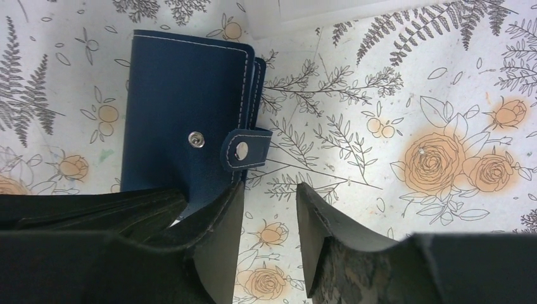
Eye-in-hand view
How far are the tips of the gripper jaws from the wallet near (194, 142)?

0.048 metres

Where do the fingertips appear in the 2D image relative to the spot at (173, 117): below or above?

below

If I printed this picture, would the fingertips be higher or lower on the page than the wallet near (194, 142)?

lower

